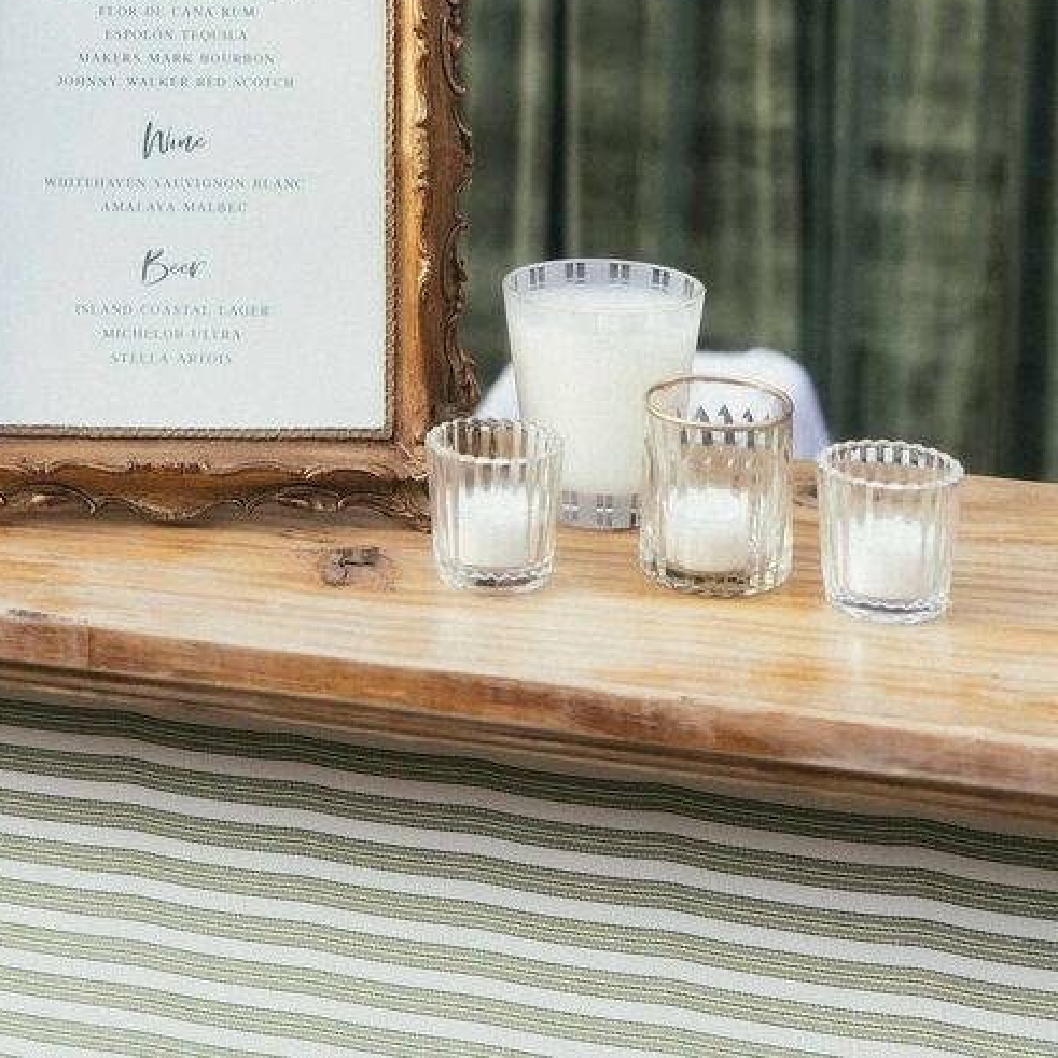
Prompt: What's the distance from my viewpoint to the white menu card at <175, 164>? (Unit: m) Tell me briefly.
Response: Maybe 1.49m.

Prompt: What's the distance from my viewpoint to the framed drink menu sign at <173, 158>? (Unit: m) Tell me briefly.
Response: Maybe 1.49m.

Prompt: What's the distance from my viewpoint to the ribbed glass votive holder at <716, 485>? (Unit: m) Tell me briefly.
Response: Maybe 1.41m.

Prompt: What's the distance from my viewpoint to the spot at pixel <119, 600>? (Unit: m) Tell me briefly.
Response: Maybe 1.41m.

